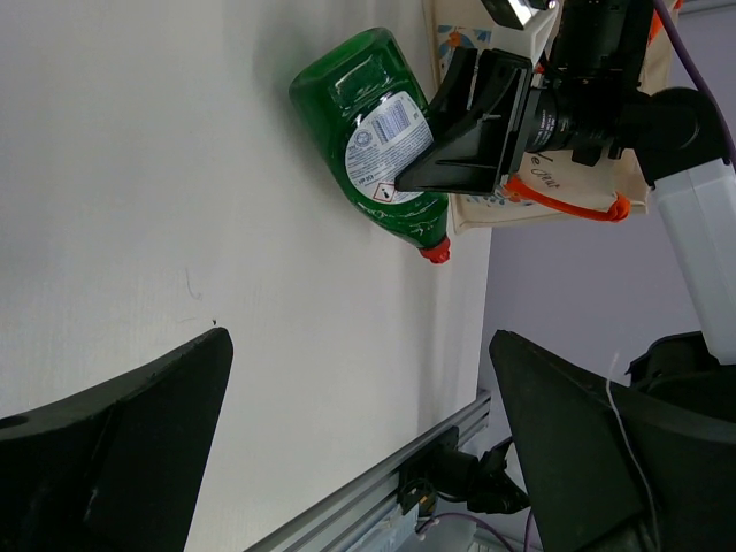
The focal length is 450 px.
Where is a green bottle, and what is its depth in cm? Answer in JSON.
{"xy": [359, 100], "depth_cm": 32.1}
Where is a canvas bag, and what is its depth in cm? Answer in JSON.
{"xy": [455, 22], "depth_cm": 51.3}
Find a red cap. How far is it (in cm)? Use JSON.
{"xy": [438, 253], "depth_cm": 41.7}
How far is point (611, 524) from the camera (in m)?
0.078
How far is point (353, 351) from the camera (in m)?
0.462
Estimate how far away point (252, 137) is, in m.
0.320
